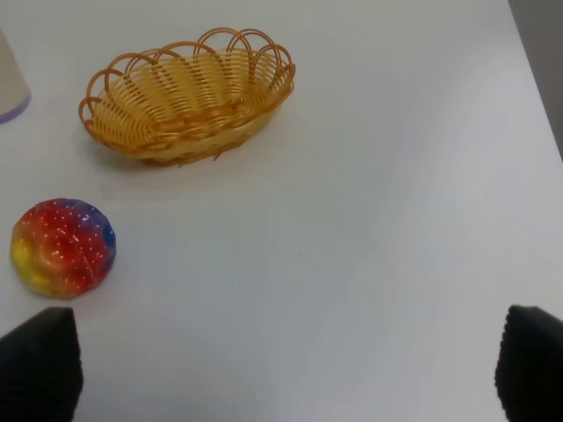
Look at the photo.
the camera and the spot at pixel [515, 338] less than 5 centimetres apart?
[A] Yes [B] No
B
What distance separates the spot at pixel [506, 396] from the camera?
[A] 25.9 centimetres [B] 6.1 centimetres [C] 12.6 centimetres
C
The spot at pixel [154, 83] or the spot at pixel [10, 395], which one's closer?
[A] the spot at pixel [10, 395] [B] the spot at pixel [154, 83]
A
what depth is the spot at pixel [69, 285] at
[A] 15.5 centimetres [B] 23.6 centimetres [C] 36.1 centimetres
C
